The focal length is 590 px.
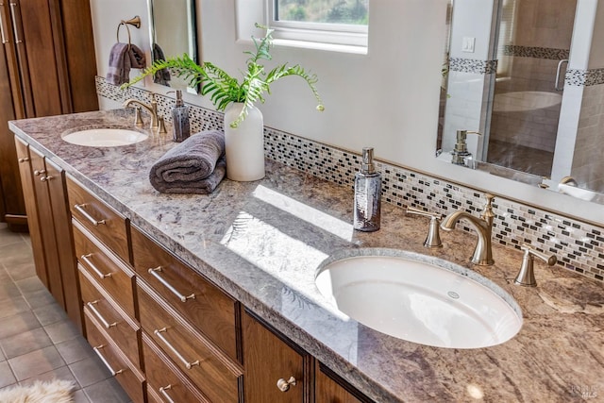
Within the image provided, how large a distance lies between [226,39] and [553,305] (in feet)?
4.98

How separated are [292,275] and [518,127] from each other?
0.58 m

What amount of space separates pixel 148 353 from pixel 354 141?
88 centimetres

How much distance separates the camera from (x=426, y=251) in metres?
1.32

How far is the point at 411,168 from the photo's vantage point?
5.18ft

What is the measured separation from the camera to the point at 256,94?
5.57 feet

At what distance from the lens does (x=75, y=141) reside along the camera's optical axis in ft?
8.04

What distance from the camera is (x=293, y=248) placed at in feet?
4.43

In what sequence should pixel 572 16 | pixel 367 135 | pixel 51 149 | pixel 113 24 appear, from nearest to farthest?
pixel 572 16 < pixel 367 135 < pixel 51 149 < pixel 113 24

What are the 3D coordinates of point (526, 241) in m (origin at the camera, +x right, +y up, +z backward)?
(0.50, -0.09, -1.31)

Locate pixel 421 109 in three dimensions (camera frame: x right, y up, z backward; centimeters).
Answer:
(31, 23, -152)

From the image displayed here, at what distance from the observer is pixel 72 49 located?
3.16 metres

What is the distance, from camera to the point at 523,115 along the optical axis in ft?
4.11

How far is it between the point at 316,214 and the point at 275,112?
595 mm

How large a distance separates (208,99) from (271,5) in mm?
455

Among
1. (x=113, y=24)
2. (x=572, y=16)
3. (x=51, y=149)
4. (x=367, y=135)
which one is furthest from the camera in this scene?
(x=113, y=24)

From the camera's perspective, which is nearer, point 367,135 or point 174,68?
point 367,135

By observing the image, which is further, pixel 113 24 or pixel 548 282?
pixel 113 24

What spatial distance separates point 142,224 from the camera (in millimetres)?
1550

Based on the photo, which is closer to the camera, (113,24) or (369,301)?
(369,301)

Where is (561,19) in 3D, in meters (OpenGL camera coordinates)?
(0.50, 0.35, -1.14)

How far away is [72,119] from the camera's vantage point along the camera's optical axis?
265 centimetres

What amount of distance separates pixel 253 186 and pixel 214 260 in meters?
0.54
